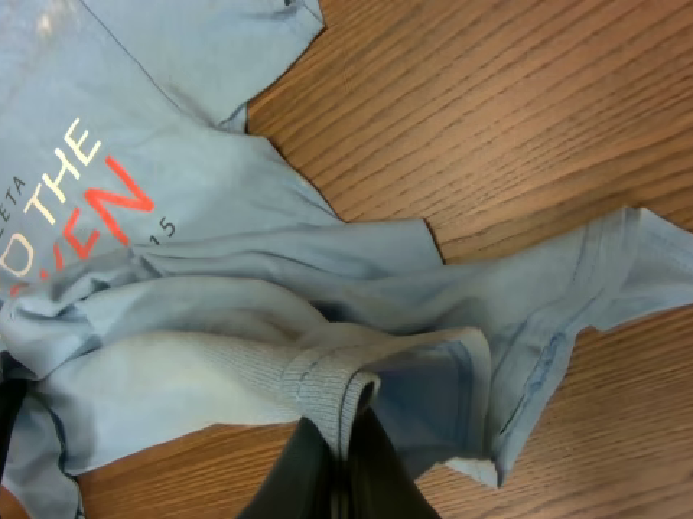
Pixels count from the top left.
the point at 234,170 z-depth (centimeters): 31
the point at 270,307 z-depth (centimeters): 28
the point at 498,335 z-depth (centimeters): 25
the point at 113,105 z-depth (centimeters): 34
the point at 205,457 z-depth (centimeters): 34
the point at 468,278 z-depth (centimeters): 25
